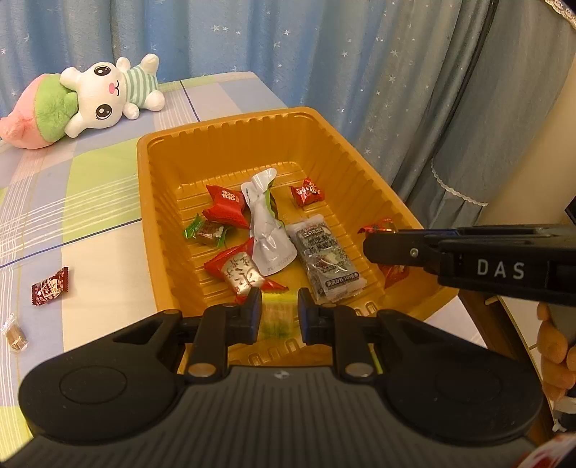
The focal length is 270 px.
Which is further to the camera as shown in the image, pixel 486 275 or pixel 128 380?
pixel 486 275

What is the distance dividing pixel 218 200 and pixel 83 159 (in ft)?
0.881

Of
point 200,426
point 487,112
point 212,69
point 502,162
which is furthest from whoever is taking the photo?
point 502,162

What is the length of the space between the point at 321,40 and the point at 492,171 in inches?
33.71

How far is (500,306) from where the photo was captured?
1.047 meters

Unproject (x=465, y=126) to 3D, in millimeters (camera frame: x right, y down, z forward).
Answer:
(741, -411, 840)

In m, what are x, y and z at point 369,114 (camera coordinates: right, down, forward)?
(0.375, -0.483, 1.030)

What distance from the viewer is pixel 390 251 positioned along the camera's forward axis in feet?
0.494

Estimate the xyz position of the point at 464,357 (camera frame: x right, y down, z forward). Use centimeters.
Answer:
(5.1, 3.6, 5.6)

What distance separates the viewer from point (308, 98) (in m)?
0.827

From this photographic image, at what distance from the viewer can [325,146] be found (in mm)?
292

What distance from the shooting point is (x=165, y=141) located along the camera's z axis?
0.258 m

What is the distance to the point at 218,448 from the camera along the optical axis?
1.43 inches

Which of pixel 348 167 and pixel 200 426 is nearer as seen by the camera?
pixel 200 426

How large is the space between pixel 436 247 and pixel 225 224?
0.608 feet

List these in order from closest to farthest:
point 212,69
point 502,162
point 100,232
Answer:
point 100,232 < point 212,69 < point 502,162

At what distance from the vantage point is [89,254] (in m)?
0.231

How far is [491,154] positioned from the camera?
80.0 centimetres

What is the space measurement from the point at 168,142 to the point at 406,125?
1070 millimetres

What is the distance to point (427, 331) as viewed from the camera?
0.248ft

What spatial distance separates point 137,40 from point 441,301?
2.387 feet

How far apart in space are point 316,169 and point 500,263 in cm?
25.6

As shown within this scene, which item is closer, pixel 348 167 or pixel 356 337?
pixel 356 337
